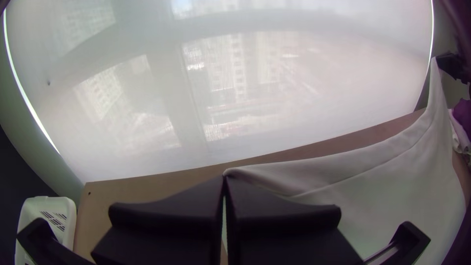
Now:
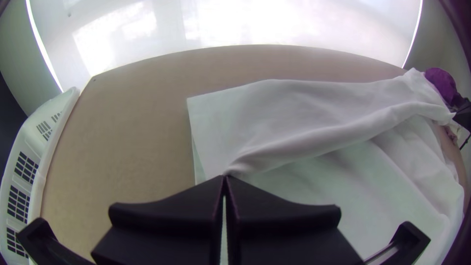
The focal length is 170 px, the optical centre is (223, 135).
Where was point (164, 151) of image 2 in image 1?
out of view
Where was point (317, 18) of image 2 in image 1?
[348, 65]
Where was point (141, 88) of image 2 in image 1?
hidden
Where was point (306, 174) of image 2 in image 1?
out of view
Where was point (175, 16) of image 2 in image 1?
[179, 86]
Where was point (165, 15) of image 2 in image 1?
[165, 84]
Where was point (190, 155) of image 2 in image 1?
out of view
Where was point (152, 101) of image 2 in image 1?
out of view
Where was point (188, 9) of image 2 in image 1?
[195, 74]
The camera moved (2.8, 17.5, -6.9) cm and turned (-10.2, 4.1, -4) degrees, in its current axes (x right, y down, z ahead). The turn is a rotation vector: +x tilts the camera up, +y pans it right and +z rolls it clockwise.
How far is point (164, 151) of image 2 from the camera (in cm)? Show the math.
Same point in image 1: out of view, so can't triangulate
Depth ≈ 16.9 cm
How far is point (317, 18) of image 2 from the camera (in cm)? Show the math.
Same point in image 1: (348, 65)
Lens distortion: too large to triangulate
Depth ≈ 43.7 cm
